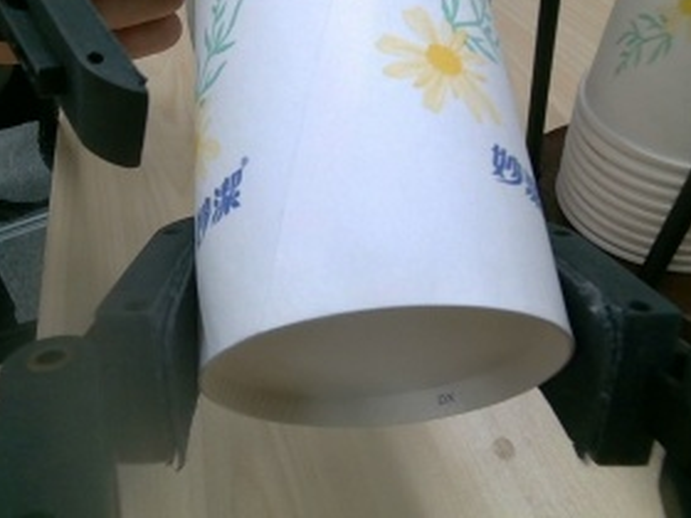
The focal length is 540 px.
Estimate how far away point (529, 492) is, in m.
0.154
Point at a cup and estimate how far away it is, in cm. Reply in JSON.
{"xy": [381, 289], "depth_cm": 5.4}
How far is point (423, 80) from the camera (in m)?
0.064
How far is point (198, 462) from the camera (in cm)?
17.4
